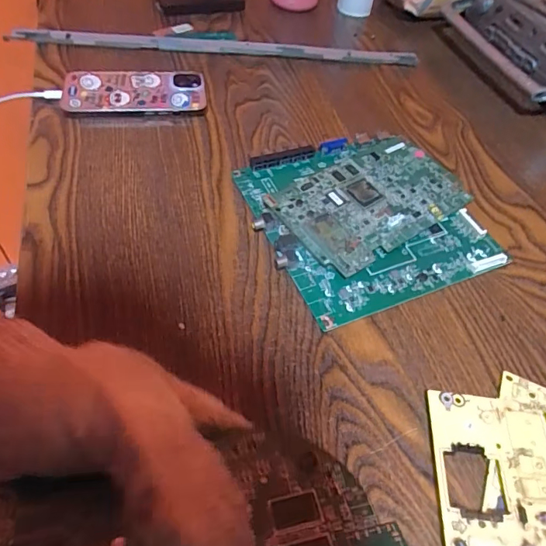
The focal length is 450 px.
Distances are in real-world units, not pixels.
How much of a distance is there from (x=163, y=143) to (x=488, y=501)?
0.397 metres

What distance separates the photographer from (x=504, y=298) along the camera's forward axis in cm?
35.7

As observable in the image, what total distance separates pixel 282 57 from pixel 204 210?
0.804 feet

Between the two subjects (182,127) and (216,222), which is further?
(182,127)

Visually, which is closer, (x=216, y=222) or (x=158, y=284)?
(x=158, y=284)

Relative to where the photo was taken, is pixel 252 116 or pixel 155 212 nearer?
pixel 155 212

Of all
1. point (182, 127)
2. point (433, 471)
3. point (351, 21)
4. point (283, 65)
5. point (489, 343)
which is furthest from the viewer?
point (351, 21)

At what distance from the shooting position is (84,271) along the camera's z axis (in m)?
0.352

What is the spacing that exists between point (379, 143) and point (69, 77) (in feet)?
1.084

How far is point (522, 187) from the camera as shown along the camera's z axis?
0.436 m

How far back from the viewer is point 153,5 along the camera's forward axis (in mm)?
608

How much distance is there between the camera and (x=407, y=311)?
34.3 cm

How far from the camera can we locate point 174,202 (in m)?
0.392

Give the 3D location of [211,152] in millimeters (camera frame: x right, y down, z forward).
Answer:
(-59, -116, 432)

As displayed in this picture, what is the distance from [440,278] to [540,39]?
1.070 feet

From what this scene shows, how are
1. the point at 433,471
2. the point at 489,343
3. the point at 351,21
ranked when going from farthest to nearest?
the point at 351,21 > the point at 489,343 > the point at 433,471

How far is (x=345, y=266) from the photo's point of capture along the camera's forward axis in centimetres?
34.6

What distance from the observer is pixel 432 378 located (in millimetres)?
313

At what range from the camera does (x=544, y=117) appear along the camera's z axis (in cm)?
50.5

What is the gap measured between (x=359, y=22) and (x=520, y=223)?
13.83 inches

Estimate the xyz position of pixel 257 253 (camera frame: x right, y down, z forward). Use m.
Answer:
(-0.012, -0.016, 0.366)

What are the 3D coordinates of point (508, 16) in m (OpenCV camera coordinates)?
(0.268, -0.292, 0.510)

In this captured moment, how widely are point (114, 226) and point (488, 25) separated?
490mm
